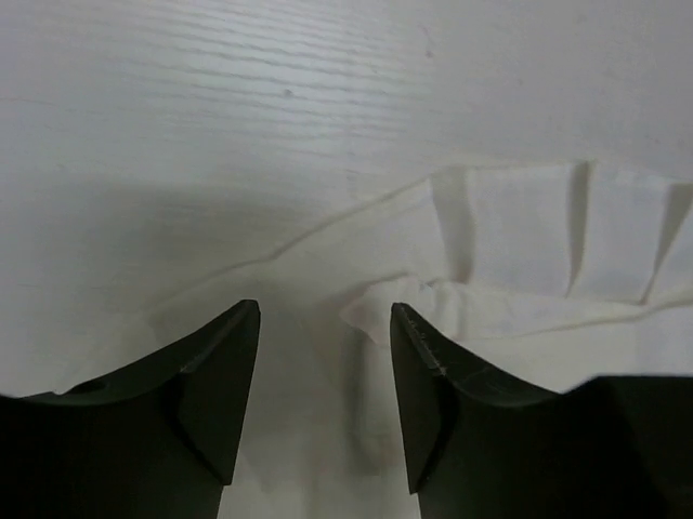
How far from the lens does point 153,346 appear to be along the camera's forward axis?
164mm

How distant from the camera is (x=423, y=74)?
169mm

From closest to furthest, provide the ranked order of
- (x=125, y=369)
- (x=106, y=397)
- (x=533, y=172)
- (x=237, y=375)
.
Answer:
(x=106, y=397) → (x=125, y=369) → (x=237, y=375) → (x=533, y=172)

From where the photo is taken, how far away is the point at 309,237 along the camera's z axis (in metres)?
0.170

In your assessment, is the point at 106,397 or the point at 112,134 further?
the point at 112,134

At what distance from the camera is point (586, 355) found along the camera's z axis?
22.1cm

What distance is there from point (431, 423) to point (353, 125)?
0.118 meters

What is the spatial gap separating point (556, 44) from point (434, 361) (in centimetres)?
16.4

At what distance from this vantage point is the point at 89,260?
0.152 metres

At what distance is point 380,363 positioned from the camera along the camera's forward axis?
0.190 metres

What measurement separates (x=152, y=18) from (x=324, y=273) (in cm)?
10.9

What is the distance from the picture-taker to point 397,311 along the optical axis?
13.8 cm

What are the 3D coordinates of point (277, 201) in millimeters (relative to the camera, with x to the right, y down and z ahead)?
(-24, -23, 164)

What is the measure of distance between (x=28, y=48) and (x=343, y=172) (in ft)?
0.369

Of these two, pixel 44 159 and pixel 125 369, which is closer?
pixel 125 369

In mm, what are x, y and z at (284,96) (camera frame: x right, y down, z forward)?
(-20, -61, 157)

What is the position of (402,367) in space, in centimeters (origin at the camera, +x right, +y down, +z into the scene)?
(1.9, 3.1, 12.6)

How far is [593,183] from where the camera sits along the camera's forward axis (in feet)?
0.654

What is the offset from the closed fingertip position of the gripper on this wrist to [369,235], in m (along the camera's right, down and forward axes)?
(0.018, -0.028, 0.026)

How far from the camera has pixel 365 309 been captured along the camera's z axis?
18.2cm

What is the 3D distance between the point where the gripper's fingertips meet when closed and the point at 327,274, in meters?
0.028

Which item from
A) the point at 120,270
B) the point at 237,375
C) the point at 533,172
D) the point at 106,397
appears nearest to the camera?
the point at 106,397

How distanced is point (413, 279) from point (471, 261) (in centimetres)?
2.9

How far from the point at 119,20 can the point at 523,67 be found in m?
0.157

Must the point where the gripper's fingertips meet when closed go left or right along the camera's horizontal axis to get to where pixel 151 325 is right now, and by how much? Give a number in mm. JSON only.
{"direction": "left", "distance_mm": 67}

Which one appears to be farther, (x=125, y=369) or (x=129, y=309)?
(x=129, y=309)

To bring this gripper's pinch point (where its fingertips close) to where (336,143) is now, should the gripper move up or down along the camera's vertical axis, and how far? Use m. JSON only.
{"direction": "up", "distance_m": 0.063}
